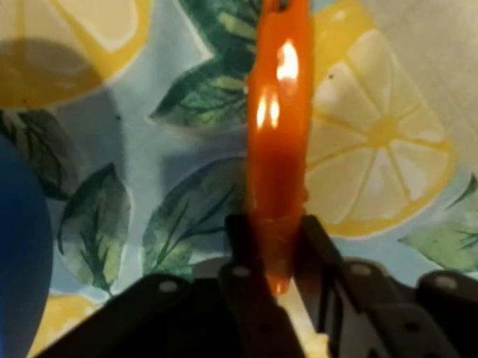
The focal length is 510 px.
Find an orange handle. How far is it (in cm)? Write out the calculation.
Position in the image: (279, 93)
Edge pixels: (247, 120), (309, 122)
Size in the image = sqrt((309 - 247)^2 + (122 - 120)^2) = 62 px
Physical size: about 1.8 cm
Distance from the camera = focal length * physical size / size in the image = 510 * 1.8 / 62 = 14.8 cm
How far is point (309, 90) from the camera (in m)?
0.15
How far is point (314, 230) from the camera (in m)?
0.15
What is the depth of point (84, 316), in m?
0.18
